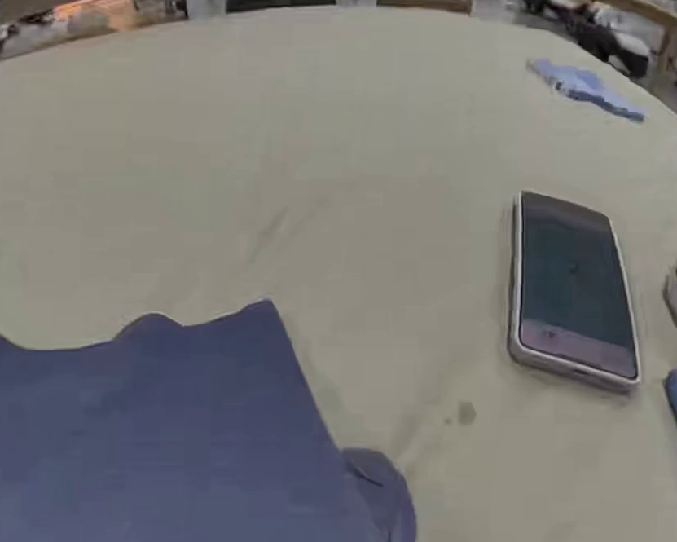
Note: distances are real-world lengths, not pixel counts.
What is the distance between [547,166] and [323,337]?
11.59 inches

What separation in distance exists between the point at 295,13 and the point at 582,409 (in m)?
0.942

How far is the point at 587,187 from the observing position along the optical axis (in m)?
0.384

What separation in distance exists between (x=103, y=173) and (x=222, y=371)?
0.261 m

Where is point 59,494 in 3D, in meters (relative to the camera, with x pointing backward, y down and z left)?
(-0.143, 0.082, 0.109)

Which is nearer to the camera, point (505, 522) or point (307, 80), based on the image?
point (505, 522)

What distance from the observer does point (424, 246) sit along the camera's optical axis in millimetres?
297

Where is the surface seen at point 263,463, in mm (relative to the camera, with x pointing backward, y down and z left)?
(-161, 71, 28)

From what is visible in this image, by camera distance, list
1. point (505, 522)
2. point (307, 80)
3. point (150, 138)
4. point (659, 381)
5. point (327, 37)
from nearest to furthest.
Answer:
point (505, 522), point (659, 381), point (150, 138), point (307, 80), point (327, 37)

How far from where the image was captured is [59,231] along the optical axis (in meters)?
0.304

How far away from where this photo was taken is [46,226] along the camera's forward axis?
0.309 m

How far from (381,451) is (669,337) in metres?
0.214

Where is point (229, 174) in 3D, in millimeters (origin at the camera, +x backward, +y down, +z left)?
(-356, -78, 83)

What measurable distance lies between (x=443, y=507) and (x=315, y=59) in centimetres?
57.7

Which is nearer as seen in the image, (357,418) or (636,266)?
(357,418)

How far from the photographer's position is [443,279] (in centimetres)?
27.5

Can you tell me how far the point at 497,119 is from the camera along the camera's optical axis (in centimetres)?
47.5

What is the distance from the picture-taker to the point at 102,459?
0.158 m

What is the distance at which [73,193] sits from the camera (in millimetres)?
342

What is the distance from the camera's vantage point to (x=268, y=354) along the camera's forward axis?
0.684 ft

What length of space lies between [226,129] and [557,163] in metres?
0.307

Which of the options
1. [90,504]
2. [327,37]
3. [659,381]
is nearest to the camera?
[90,504]

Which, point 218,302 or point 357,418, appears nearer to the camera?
point 357,418
